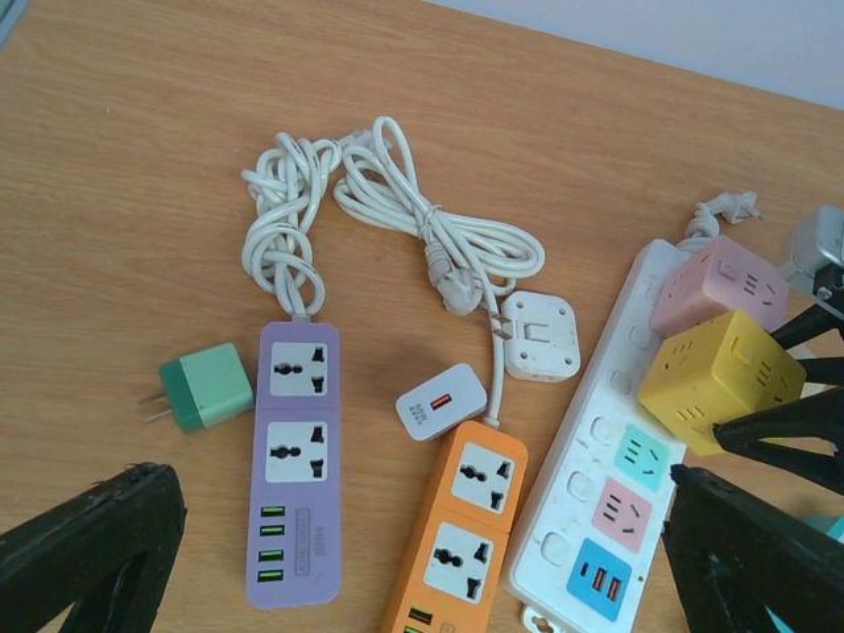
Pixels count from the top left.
When the wrist drifts left in the image from above the green charger, is it going away from or toward the white square adapter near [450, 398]?
away from
In the image, which direction should the white square adapter be nudged to increase its distance from the green charger, left or right?
right
